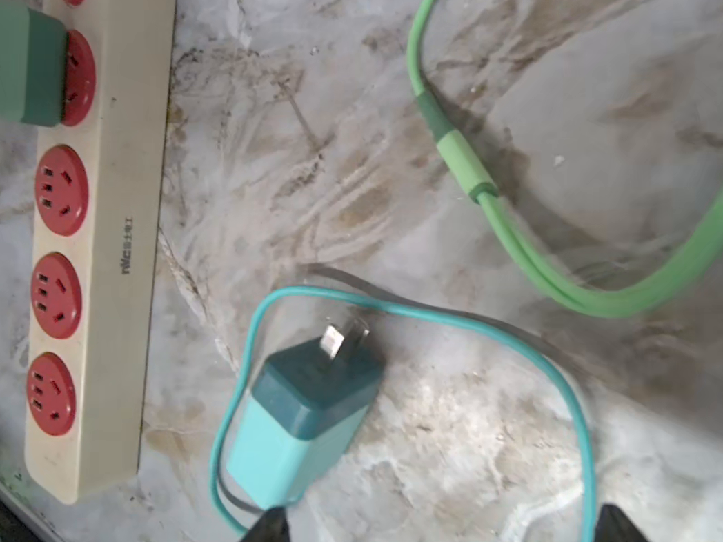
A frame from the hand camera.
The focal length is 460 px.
Q: nearer the camera? the spot at 179,442 or the spot at 218,63
A: the spot at 218,63
Q: nearer the camera? the spot at 461,516 or the spot at 28,21
A: the spot at 461,516
Q: nearer the camera? the spot at 282,501 or the spot at 125,340
A: the spot at 282,501
Q: Estimate the camera's range to the spot at 158,115. (Unit: cm)
A: 22.8 cm from the camera.
